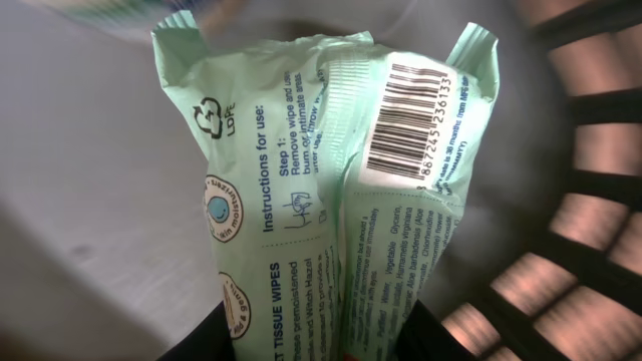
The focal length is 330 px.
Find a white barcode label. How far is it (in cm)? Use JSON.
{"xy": [411, 125], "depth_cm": 6.3}
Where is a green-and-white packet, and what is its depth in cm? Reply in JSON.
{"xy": [302, 108], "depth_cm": 6.1}
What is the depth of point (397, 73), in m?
0.06
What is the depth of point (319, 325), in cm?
6.5
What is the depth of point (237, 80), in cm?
6.1
